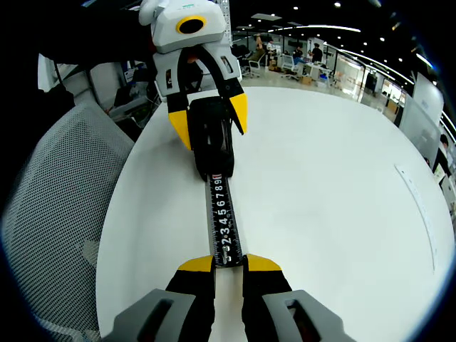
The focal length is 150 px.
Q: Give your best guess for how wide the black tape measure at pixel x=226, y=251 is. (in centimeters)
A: It measures about 2.3 centimeters.
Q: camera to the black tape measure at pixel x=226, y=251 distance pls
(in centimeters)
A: Estimated at 11.9 centimeters.
